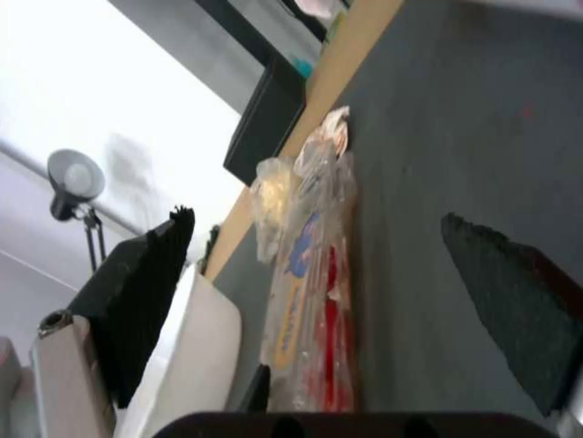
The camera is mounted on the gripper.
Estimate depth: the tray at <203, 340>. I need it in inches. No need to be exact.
The depth is 16 inches.
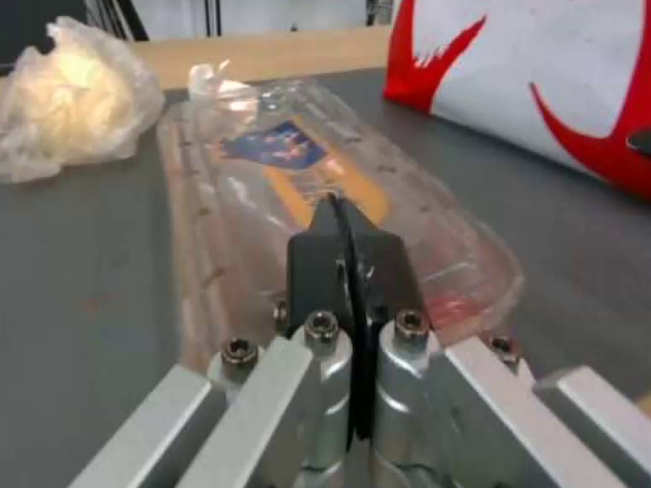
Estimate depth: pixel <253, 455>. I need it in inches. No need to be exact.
The depth is 3 inches.
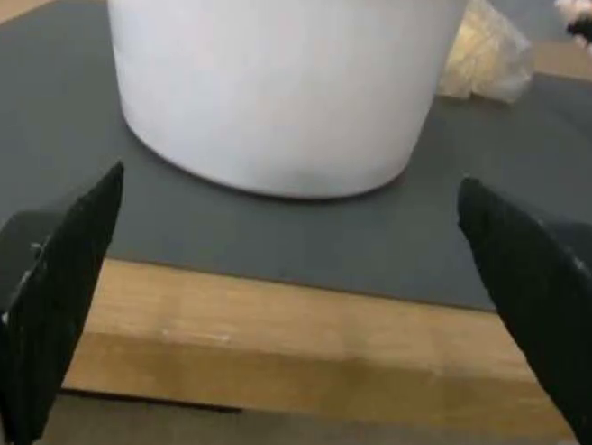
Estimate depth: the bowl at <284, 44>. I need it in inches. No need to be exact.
The depth is 7 inches.
